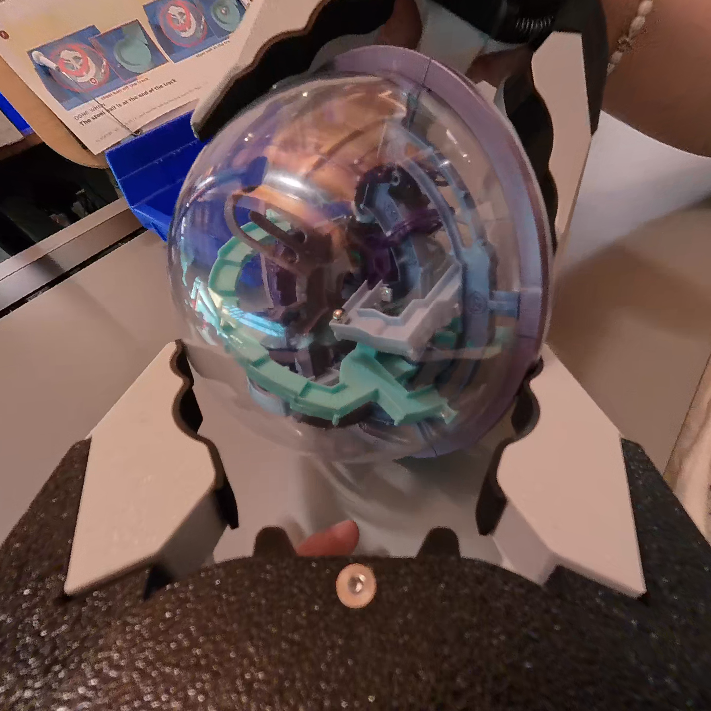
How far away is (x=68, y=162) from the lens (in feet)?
4.50

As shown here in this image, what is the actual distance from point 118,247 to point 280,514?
1.462 feet

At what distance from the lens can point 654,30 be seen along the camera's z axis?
201 millimetres

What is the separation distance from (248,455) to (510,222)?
19.1cm

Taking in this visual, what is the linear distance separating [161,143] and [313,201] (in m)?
0.40

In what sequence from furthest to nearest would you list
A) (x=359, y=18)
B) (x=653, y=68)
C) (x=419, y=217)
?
(x=653, y=68) > (x=359, y=18) > (x=419, y=217)

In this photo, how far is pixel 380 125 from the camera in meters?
0.09

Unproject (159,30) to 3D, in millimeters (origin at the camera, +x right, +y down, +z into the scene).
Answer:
(-220, -364, 377)

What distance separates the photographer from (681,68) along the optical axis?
0.21 metres

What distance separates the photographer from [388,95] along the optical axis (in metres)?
0.09

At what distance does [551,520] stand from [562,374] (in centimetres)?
5.5

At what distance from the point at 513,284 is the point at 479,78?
14.2 cm

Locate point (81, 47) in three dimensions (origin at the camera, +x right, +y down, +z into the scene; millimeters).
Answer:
(-281, -315, 345)

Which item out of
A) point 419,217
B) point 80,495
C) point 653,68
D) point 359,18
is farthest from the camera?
point 653,68

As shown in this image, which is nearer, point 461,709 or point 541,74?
point 461,709

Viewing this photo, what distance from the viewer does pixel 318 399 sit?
0.297ft

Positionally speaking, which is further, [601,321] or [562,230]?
[601,321]

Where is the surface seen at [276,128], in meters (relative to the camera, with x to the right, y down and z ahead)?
(-0.022, -0.064, 0.094)

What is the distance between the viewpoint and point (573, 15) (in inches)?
5.24

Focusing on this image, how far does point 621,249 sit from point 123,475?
33.4cm

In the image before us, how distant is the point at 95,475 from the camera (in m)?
0.07

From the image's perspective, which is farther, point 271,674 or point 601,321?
point 601,321

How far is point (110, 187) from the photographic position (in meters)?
1.64
